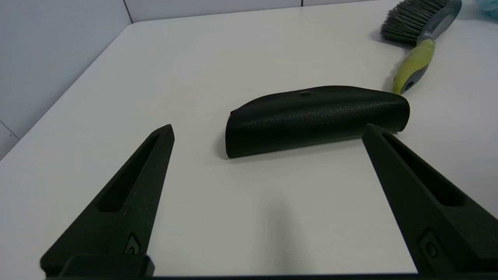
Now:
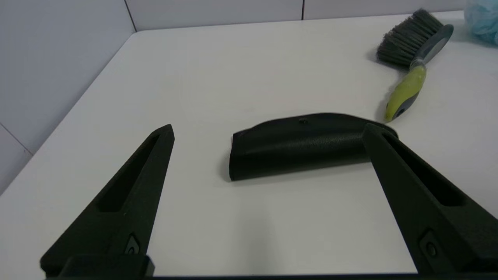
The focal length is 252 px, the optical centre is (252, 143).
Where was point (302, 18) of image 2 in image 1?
[301, 5]
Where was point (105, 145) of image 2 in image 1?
[96, 129]
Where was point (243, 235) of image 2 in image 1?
[242, 214]
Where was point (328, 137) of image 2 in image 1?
[333, 108]
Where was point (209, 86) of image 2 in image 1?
[206, 70]
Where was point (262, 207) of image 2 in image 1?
[263, 184]
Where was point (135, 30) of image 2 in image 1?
[131, 21]
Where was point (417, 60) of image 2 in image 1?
[424, 34]
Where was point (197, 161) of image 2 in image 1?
[192, 141]
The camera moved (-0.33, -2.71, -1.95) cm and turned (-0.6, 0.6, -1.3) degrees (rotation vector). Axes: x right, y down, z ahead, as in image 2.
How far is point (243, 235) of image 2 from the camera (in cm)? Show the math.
Match in image 1: (242, 214)
Lens distortion: small
Corrected for the turn = (242, 214) rotated by (0.6, -0.6, 1.3) degrees = (238, 211)
Parallax in y = 211 - 235 = -24 px
Pixels from centre = 211 - 143 = 68 px
Depth = (focal length × move down - pixels from centre × move ahead) / parallax = (252 × (-2.71) - 68 × (-1.95)) / (-24) = (-682.92 - (-132.6)) / (-24) = -550.32 / (-24) = 22.9 cm
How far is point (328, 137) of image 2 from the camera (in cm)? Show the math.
Match in image 1: (333, 108)
Lens distortion: small
Corrected for the turn = (333, 108) rotated by (0.6, -0.6, 1.3) degrees = (331, 107)
Parallax in y = 107 - 137 = -30 px
Pixels from centre = 107 - 143 = -36 px
Depth = (focal length × move down - pixels from centre × move ahead) / parallax = (252 × (-2.71) - (-36) × (-1.95)) / (-30) = (-682.92 - 70.2) / (-30) = -753.12 / (-30) = 25.1 cm
